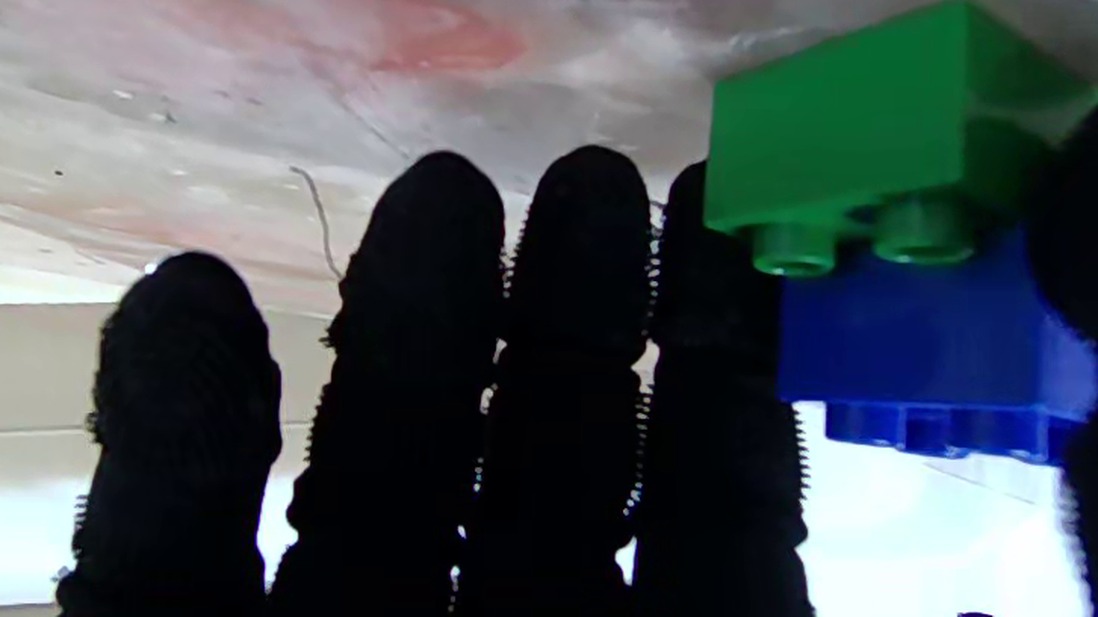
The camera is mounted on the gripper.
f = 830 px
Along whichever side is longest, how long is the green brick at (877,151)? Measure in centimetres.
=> about 4.1 cm
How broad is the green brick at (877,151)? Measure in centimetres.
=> about 2.5 cm
